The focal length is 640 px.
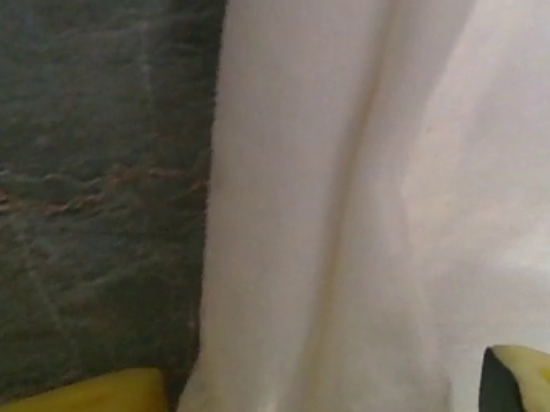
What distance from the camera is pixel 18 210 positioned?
82 millimetres

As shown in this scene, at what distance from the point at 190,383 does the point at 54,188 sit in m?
0.034

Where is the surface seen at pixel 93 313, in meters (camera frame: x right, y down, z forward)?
(-0.025, 0.015, 0.091)

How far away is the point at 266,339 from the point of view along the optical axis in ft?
0.297

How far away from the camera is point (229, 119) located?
3.31 inches

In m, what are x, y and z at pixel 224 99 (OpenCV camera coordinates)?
(-0.007, -0.014, 0.084)

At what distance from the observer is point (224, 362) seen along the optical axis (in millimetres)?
90

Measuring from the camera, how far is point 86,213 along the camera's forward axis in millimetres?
85

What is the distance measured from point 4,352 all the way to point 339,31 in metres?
0.061

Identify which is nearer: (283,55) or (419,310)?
(283,55)

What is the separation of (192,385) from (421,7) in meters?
0.062

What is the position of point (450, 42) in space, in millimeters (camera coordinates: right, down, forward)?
(26, -24, 91)

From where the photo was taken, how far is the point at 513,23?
94mm

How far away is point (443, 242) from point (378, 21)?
0.128 ft

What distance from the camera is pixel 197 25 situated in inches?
3.16

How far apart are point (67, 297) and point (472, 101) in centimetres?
6.6

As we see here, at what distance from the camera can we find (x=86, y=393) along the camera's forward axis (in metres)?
0.084

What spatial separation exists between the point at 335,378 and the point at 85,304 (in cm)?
3.7

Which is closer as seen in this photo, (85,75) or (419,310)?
(85,75)

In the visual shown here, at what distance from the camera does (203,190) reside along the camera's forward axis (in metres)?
0.090
